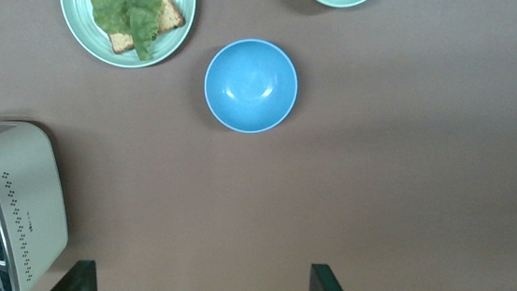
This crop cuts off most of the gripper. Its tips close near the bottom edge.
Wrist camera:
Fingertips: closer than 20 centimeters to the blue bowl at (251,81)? No
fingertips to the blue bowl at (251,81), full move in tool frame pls Right: 4.9 centimeters, up: 12.6 centimeters and forward: 41.1 centimeters
